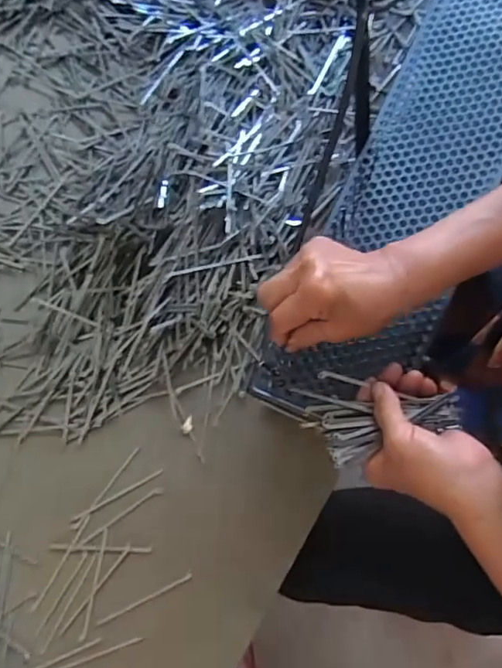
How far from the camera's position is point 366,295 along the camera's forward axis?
0.39m

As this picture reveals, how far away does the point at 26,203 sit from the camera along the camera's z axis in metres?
0.65

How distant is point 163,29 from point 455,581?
0.75m

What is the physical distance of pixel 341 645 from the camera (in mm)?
1025

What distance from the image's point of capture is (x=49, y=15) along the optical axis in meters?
0.71

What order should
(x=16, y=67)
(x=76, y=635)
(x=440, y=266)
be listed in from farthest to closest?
(x=16, y=67)
(x=76, y=635)
(x=440, y=266)

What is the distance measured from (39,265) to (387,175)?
0.41m

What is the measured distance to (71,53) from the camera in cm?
69.1

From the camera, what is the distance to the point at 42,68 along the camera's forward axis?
694 mm

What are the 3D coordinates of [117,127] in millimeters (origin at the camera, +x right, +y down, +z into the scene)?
(-167, -260, 662)

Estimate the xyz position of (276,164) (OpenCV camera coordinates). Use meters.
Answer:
(0.030, -0.192, 0.587)

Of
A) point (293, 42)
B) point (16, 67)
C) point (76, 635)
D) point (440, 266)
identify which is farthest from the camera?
point (16, 67)

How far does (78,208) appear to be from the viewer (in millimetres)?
632

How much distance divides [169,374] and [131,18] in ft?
1.55

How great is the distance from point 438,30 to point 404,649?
1080 mm

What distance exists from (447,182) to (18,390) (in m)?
0.52

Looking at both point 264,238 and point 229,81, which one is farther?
point 229,81

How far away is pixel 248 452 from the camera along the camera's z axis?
57.0 cm

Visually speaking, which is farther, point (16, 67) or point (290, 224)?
point (16, 67)

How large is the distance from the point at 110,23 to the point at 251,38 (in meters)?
0.20

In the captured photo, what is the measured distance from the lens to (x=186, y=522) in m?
0.55

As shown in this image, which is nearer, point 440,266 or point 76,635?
point 440,266

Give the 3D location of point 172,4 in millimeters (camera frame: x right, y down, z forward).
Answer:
(-101, -428, 682)
